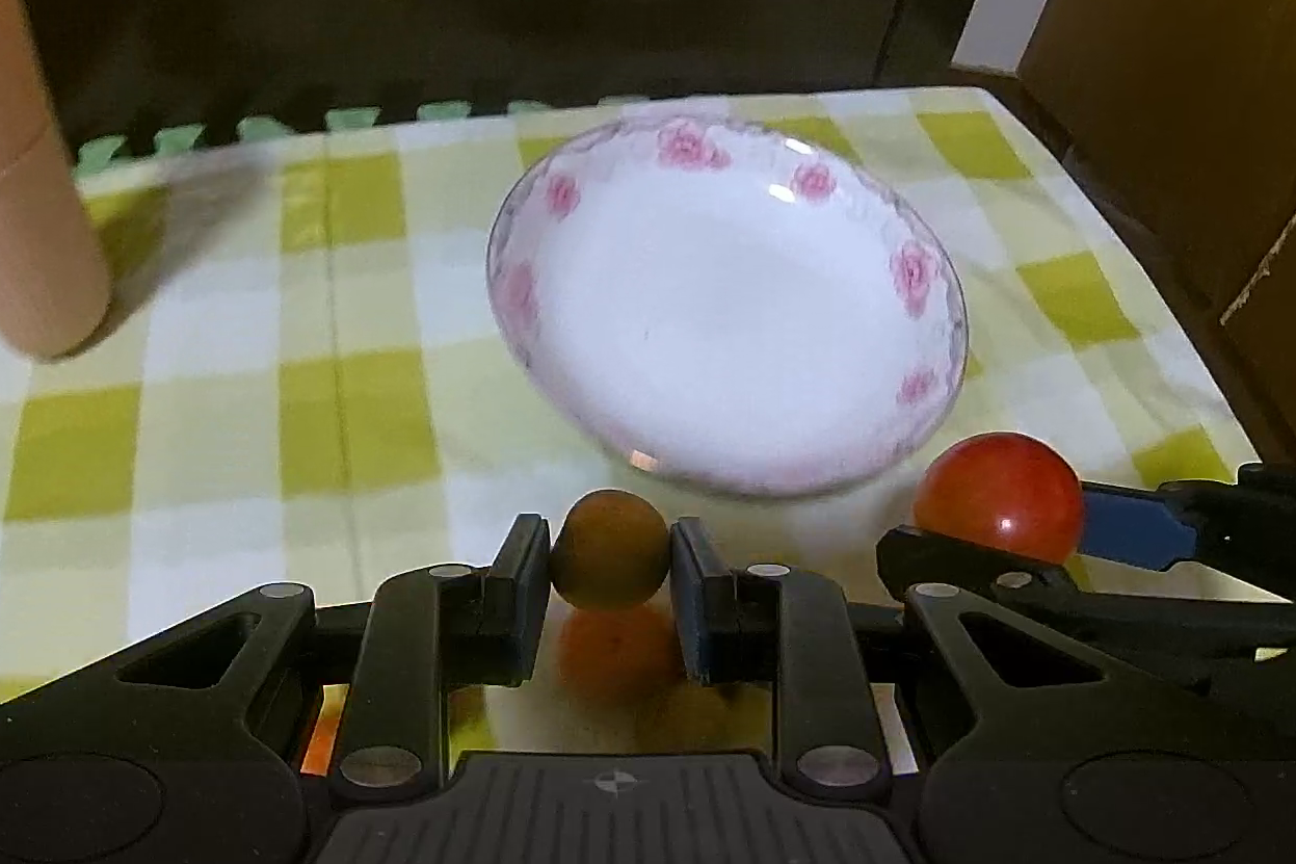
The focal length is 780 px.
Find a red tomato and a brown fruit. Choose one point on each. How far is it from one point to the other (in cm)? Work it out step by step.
Red tomato: pixel (1006, 492), depth ≈ 15.8 cm
Brown fruit: pixel (607, 563), depth ≈ 13.9 cm
Difference in the image plane ≈ 9.0 cm
Depth difference = 15.8 - 13.9 = 1.9 cm
Straight-line distance = √(difference in the image plane² + depth difference²) = √(9.0² + 1.9²) = 9.2 cm
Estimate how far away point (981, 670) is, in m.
0.069
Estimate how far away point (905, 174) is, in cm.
36.6
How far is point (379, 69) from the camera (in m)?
0.342
